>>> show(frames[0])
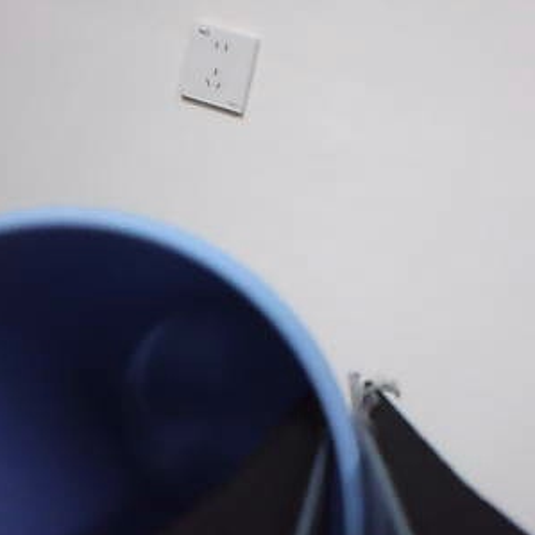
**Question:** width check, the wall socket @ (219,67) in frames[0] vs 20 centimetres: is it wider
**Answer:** nope

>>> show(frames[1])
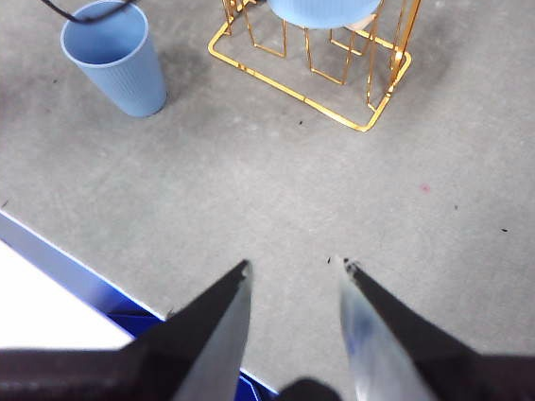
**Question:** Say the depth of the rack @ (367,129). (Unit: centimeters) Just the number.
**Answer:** 48.8

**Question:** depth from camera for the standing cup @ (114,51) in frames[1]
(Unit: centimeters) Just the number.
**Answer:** 46.3

